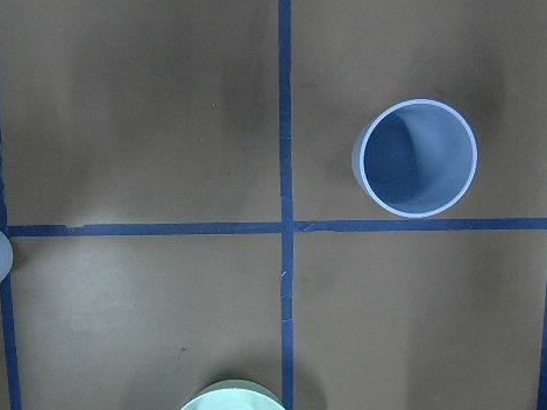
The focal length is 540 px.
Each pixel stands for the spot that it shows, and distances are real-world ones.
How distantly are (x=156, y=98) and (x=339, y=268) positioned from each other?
0.694 ft

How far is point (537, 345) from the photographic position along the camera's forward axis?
0.481m

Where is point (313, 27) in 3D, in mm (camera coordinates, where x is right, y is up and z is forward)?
(33, 145, 451)

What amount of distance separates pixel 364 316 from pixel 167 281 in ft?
0.582

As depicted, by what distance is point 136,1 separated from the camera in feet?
1.467

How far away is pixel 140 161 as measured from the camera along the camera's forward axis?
0.460 meters

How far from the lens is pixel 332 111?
45.8cm

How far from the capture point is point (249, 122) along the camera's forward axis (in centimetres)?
45.8

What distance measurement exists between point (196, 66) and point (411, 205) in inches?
8.18

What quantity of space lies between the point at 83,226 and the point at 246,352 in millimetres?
179

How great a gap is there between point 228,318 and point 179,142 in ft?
0.519

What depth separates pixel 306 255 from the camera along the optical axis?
0.470 meters

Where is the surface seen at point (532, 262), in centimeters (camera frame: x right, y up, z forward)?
(22.9, -5.1, 47.4)

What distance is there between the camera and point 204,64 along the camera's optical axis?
453 mm

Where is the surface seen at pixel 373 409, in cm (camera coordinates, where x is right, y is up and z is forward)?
(9.1, -18.7, 48.5)

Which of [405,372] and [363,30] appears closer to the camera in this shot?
[363,30]

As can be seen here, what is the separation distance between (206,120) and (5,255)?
0.663 ft

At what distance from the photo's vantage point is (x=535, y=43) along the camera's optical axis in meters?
0.455

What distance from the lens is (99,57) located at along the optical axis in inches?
17.77
